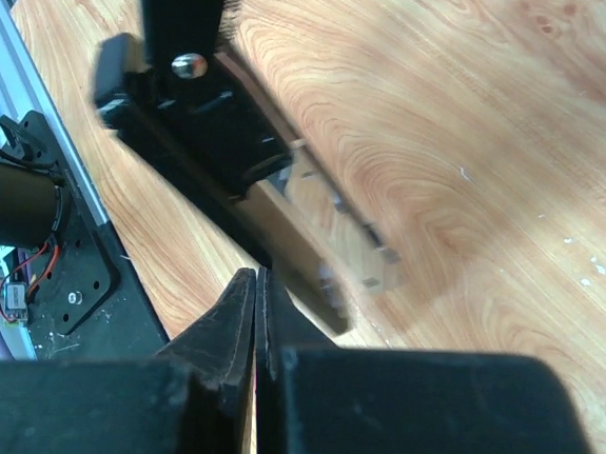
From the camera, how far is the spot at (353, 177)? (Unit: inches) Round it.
10 in
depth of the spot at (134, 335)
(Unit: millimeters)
300 mm
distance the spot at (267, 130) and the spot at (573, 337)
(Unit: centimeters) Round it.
16 cm
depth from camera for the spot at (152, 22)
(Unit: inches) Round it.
3 in
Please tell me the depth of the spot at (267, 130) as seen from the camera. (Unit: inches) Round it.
5 in
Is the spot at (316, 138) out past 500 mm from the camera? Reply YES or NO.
NO
